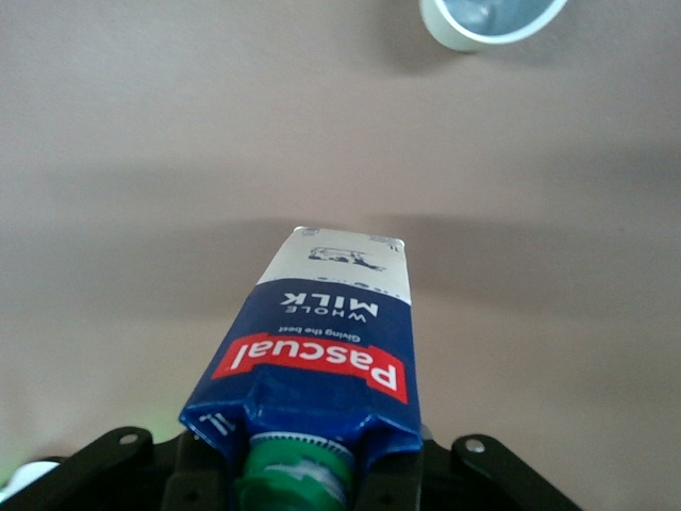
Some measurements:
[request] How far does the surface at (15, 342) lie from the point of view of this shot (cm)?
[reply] I'd estimate 48.2 cm.
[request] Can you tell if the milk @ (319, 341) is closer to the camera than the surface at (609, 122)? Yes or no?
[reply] yes
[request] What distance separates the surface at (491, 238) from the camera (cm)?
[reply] Around 38.5 cm.
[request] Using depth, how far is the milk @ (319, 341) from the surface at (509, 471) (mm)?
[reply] It comes to 61 mm.
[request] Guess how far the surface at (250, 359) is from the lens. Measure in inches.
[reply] It's roughly 4.6 in from the lens.
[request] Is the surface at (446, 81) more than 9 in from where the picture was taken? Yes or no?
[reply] yes
